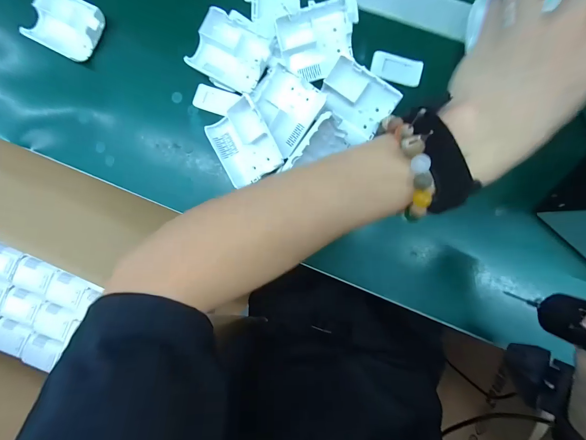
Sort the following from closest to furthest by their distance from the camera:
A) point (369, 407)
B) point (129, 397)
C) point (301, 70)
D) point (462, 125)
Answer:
point (129, 397), point (462, 125), point (369, 407), point (301, 70)

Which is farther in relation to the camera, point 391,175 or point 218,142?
point 218,142

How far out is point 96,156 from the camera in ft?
1.097

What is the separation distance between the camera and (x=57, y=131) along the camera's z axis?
0.340 m

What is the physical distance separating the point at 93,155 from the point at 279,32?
265 millimetres

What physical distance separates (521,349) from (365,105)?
280 millimetres

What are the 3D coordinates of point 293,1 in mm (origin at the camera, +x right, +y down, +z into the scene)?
(0, -253, 313)

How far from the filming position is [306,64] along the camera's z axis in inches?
12.29

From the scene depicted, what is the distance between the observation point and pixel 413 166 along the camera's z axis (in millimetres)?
155

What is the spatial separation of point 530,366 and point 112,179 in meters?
0.471

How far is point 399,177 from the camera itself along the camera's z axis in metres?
0.159

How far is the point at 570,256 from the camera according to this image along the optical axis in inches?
11.33

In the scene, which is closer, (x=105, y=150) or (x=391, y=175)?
(x=391, y=175)

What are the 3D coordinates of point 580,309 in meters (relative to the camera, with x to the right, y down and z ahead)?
(0.199, 0.062, 0.187)

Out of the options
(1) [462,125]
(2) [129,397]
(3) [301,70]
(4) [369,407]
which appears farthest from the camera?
(3) [301,70]

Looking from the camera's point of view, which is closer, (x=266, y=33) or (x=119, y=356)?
(x=119, y=356)

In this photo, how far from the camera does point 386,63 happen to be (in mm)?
301

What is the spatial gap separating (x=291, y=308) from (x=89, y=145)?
1.123 ft

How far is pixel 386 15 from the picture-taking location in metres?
0.310

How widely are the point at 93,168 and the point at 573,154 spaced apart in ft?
1.757

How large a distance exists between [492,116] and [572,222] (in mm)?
192

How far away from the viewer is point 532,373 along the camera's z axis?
9.16 inches

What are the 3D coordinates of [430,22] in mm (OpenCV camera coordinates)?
(150, -216, 296)
